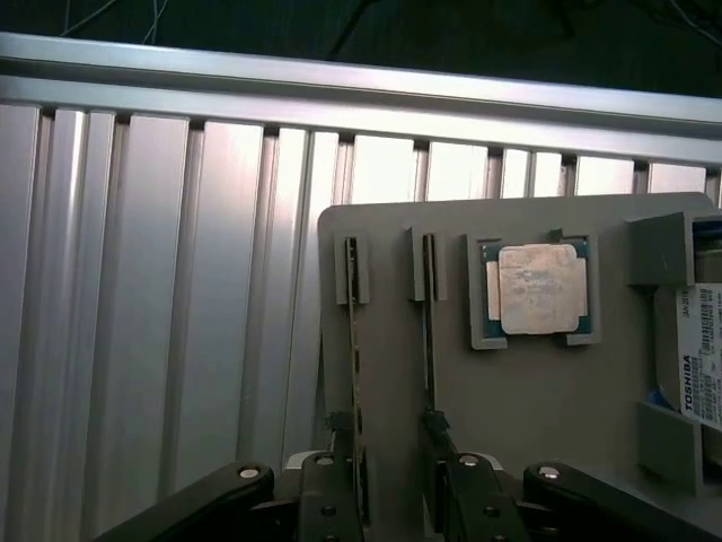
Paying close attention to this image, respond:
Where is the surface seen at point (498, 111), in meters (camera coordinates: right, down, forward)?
(0.074, -0.088, 0.236)

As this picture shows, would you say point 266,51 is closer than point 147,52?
No

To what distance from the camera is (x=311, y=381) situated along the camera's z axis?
0.236 meters

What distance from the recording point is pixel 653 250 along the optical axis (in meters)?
0.210

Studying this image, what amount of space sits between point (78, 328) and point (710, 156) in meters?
0.352

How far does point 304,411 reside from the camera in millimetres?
236

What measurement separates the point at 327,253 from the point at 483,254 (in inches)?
3.05

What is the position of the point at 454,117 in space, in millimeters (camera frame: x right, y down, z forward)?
(50, -85, 236)

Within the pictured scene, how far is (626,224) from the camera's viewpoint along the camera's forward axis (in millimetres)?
228

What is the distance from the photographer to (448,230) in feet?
0.742

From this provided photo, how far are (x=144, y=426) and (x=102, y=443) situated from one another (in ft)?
0.082

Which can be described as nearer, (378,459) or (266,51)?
(378,459)

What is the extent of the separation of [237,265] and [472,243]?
122 millimetres

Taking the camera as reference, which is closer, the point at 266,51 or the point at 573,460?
the point at 573,460

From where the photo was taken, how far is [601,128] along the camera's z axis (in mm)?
237

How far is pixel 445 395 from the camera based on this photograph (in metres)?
0.226

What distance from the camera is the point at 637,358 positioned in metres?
0.227

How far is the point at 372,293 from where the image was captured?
0.226 meters

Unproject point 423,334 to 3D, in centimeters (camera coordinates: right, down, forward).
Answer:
(3.2, 2.9, 22.3)

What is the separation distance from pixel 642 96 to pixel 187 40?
1.088 meters

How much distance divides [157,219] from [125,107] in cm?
6.1
